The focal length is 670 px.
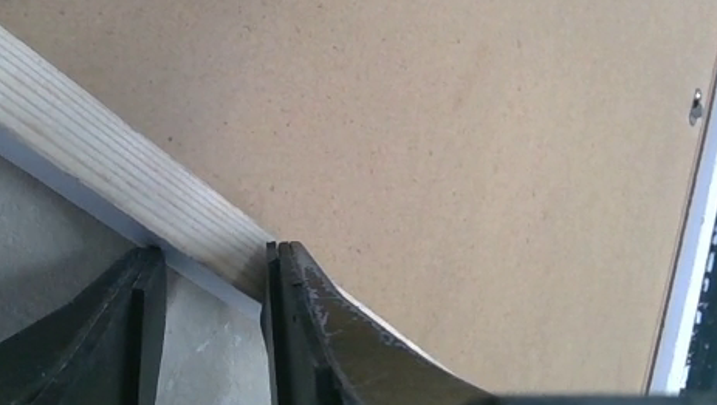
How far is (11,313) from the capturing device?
0.126 metres

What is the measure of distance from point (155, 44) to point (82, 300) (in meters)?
0.062

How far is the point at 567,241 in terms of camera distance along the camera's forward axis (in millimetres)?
286

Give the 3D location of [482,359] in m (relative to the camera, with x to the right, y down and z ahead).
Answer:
(0.041, 0.053, 0.242)

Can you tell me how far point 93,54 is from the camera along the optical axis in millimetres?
127

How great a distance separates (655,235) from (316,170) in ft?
0.777

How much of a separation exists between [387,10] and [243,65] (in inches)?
2.29

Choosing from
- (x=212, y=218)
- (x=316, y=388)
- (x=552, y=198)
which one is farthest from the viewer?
(x=552, y=198)

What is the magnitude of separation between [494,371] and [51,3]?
0.633 ft

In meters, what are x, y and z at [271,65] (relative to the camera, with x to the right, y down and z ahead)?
(-0.022, -0.034, 0.163)

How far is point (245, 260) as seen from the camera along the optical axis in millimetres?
152

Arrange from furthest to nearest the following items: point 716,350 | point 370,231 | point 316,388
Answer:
point 716,350 > point 370,231 > point 316,388

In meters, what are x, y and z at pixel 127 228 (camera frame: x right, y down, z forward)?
(-0.049, 0.006, 0.136)

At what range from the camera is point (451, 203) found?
22.4 cm

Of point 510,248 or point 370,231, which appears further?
point 510,248

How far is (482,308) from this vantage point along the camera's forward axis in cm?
24.1

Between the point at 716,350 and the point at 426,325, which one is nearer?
the point at 426,325

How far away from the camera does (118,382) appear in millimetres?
90

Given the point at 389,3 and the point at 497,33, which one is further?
the point at 497,33

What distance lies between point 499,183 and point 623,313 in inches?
4.88

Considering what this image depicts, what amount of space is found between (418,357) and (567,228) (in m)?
0.212

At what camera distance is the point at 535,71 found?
26.1cm

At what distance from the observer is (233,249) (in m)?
0.150
